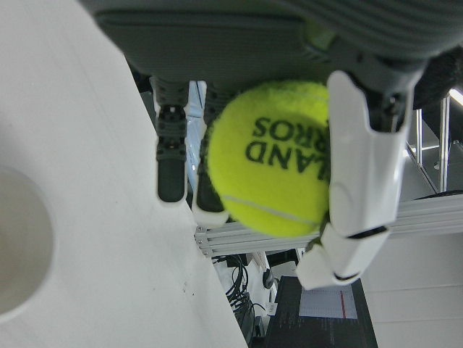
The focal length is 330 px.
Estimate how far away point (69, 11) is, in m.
0.424
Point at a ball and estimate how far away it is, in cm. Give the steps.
Pixel: (269, 161)
Opposite edges: (268, 83), (268, 233)
Apparent size = 233 - 83 = 150 px
Real size ≈ 5.0 cm
Distance from the camera = focal length × real size / apparent size = 330 × 5.0 / 150 = 11.0 cm
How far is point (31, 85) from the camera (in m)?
0.349
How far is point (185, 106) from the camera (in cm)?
16.5
